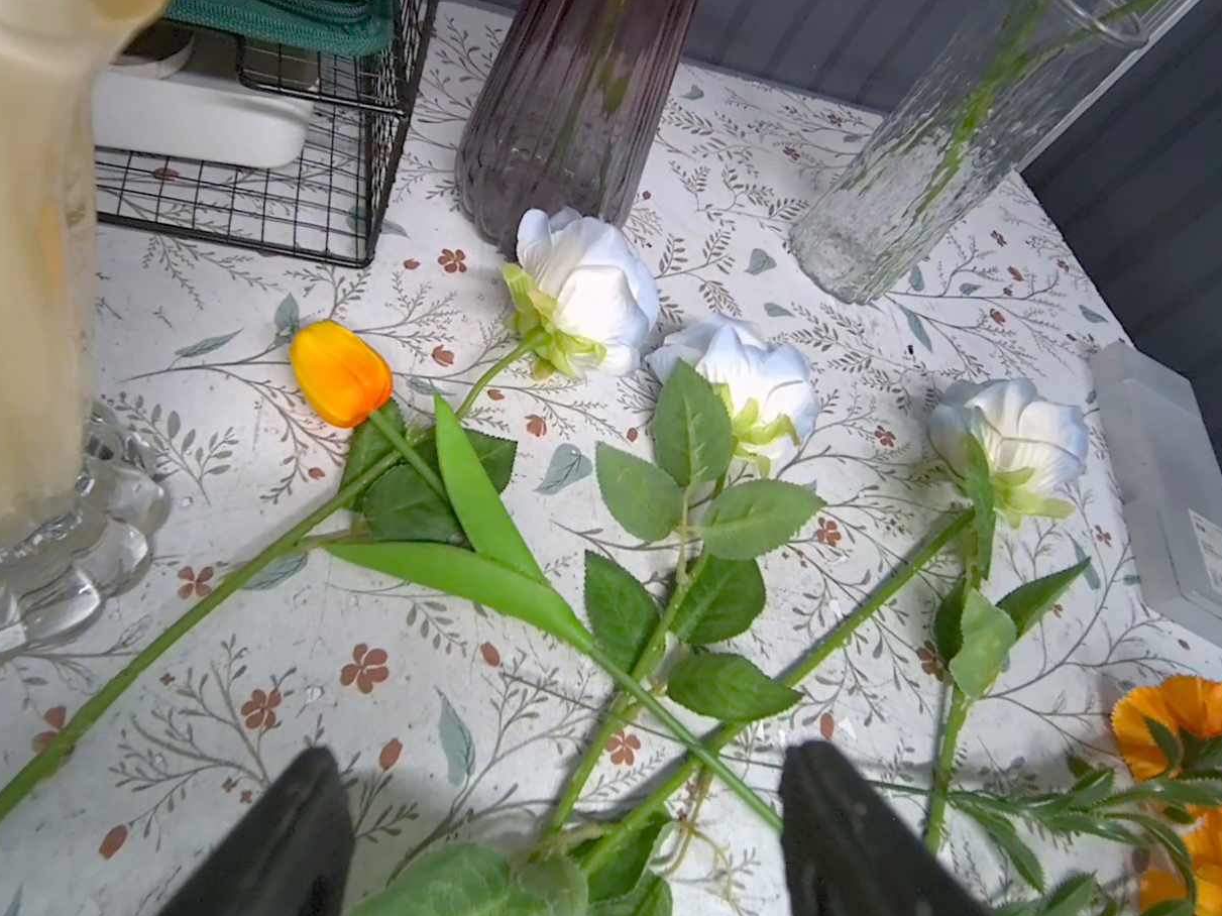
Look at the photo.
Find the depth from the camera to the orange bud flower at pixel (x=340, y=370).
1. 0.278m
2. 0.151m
1
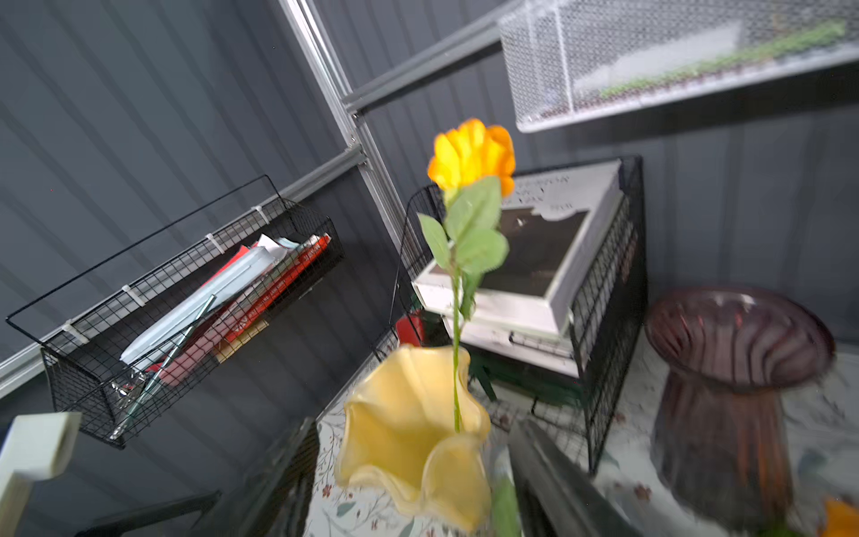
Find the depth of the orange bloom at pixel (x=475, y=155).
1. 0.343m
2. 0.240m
2
